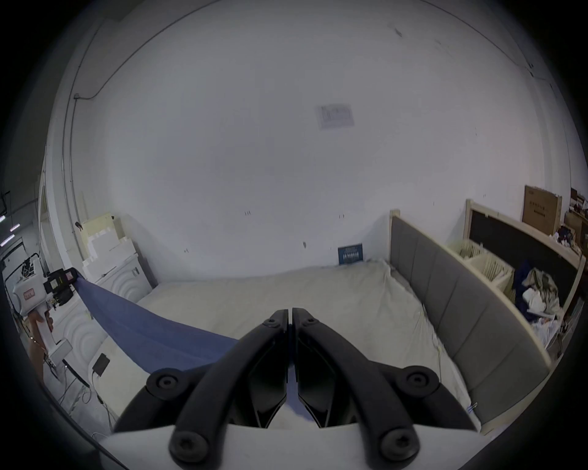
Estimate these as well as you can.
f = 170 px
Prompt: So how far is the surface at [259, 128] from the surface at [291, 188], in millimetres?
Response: 432 mm

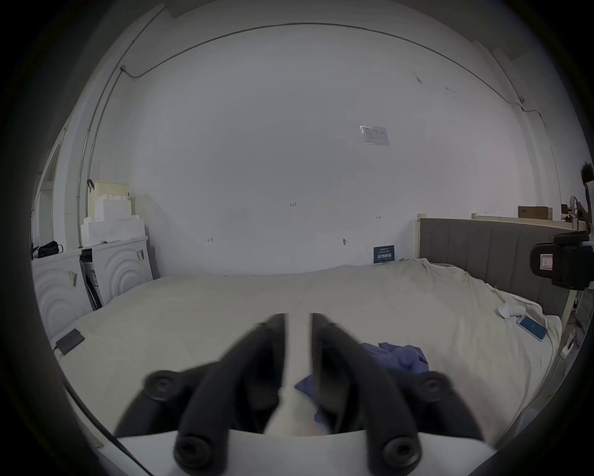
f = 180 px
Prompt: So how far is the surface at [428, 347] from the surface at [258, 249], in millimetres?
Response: 1108 mm

